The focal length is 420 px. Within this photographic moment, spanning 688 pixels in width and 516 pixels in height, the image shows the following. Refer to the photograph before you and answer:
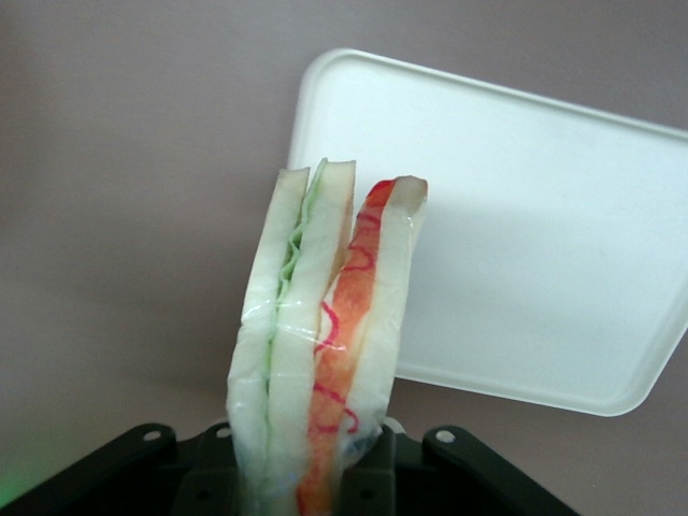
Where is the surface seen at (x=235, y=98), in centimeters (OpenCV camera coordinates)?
(-8.7, -12.9, 32.4)

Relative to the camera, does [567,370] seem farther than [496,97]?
Yes

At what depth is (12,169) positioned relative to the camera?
0.34 m

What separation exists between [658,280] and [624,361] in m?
0.09

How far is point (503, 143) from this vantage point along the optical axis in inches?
13.11

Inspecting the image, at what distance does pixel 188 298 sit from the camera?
38.4 cm

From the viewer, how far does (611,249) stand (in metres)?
0.36

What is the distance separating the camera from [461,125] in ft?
1.08

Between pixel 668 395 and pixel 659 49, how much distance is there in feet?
1.06

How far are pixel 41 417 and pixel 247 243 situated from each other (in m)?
0.30

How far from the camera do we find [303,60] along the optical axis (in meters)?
0.31

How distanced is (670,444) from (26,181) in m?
0.67

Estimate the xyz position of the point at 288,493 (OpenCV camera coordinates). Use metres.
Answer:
(-0.013, 0.053, 0.095)

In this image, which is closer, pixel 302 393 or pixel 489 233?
pixel 302 393

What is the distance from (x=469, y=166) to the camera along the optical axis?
33.9cm

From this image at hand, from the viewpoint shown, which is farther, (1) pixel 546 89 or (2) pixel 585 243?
(2) pixel 585 243

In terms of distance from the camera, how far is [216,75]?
0.32 metres

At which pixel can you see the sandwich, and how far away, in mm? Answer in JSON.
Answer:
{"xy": [324, 344], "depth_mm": 105}
